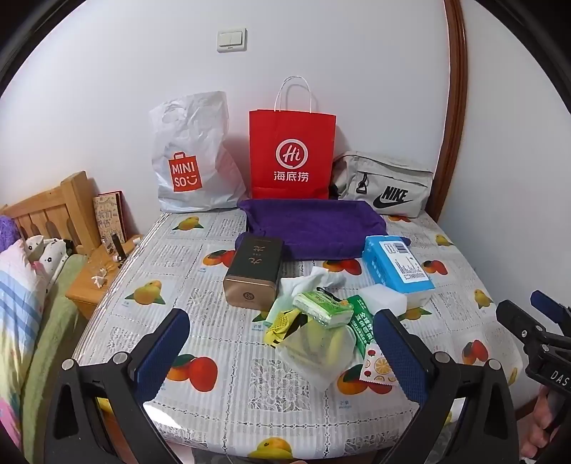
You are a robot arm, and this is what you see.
Measured from the camera, the farther of the point at (236,317) and the desk @ (228,403) is the point at (236,317).
Relative to the camera, the point at (256,113) sits at a depth of 485 mm.
The distance between the camera and the point at (133,309) comes out to 314 mm.
In this photo, of the point at (107,172) and the point at (215,231), the more distant one is the point at (107,172).
Along the camera's viewing axis, the point at (285,378) is 256 mm out.
From the look of it, the point at (241,137) is 624 mm from the camera.
The desk @ (228,403) and the point at (236,317) sit about 139 mm from each other.
